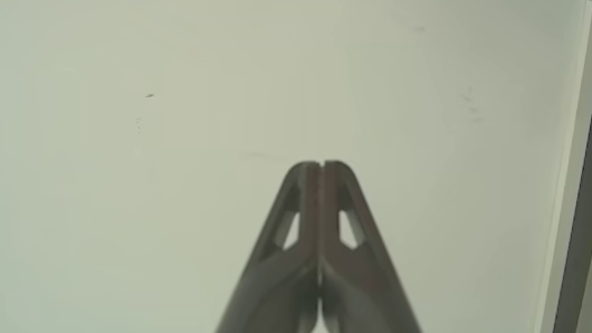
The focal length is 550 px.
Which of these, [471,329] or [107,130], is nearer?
[107,130]

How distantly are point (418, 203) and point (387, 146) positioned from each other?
0.095 meters

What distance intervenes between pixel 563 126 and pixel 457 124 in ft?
0.459

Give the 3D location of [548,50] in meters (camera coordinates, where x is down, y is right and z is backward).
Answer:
(-0.137, 0.299, -0.617)

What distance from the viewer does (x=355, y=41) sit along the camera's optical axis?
1.993 ft

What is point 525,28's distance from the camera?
1.988ft

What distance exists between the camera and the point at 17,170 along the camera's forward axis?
65.9cm

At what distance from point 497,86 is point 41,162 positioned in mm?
548

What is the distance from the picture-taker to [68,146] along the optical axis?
65.0 cm

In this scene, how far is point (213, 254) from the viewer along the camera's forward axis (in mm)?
723

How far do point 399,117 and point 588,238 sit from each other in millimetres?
343

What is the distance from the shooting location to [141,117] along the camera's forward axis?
0.639m

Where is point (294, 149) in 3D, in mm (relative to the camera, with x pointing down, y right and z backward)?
(-21, -2, -659)

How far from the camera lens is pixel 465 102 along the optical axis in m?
0.642

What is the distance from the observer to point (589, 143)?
2.190 feet

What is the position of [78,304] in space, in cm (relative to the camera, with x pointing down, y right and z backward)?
(18.5, -29.0, -74.6)

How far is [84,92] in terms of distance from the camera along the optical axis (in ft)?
2.042

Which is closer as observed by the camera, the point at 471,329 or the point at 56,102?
the point at 56,102

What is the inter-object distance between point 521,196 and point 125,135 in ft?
1.664

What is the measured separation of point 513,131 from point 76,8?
0.522 metres
